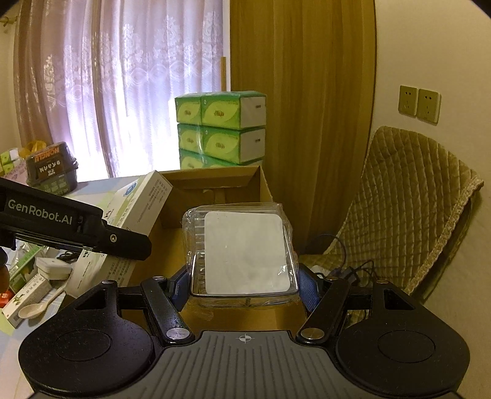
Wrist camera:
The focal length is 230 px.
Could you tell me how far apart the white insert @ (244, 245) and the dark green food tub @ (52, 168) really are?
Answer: About 77.2 centimeters.
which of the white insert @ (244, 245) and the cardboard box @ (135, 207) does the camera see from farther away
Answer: The cardboard box, it's more distant.
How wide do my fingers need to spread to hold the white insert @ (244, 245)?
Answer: Something like 4.6 centimeters.
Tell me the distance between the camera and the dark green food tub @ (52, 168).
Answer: About 54.4 centimeters.
